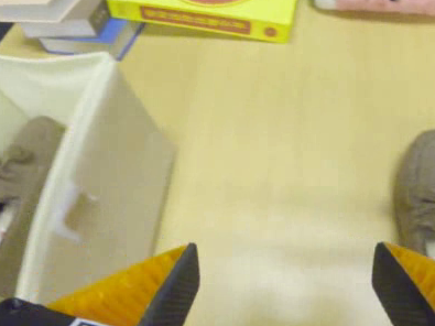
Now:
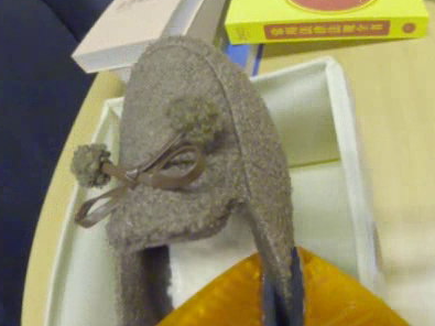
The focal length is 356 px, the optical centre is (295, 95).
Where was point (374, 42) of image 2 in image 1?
[236, 39]
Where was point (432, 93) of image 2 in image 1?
[259, 98]
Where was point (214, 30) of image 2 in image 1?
[98, 2]
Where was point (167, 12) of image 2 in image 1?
out of view
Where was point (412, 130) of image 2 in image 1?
[222, 130]
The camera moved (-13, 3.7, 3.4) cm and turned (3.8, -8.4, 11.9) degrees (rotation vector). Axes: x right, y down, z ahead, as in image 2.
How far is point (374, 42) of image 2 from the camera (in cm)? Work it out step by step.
Same point in image 1: (236, 39)
Lens distortion: too large to triangulate
Depth ≈ 45.3 cm
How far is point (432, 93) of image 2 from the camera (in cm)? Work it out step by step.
Same point in image 1: (259, 98)
Lens distortion: too large to triangulate
Depth ≈ 37.6 cm
